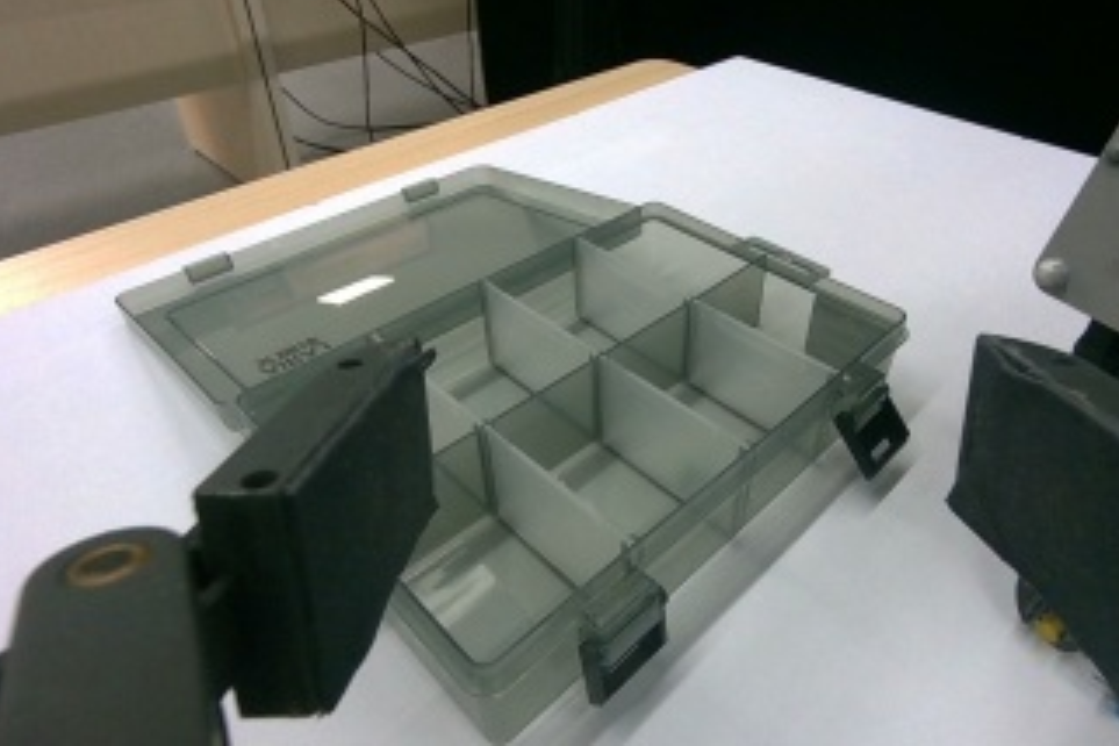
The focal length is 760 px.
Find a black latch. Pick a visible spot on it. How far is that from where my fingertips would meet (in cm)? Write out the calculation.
Where the fingertips would meet: at (702, 378), depth ≈ 11.4 cm
Black latch: at (625, 632), depth ≈ 19.2 cm
Forward = object depth - fingertip depth = 19.2 - 11.4 = 7.8 cm
Right of the fingertips ≈ -1.3 cm
Down from the fingertips ≈ 7.0 cm
Distance = sqrt(forward^2 + right^2 + down^2) = sqrt(7.8^2 + (-1.3)^2 + 7.0^2) = 10.6 cm
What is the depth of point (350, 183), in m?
0.488
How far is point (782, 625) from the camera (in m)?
0.224
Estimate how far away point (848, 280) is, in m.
0.381
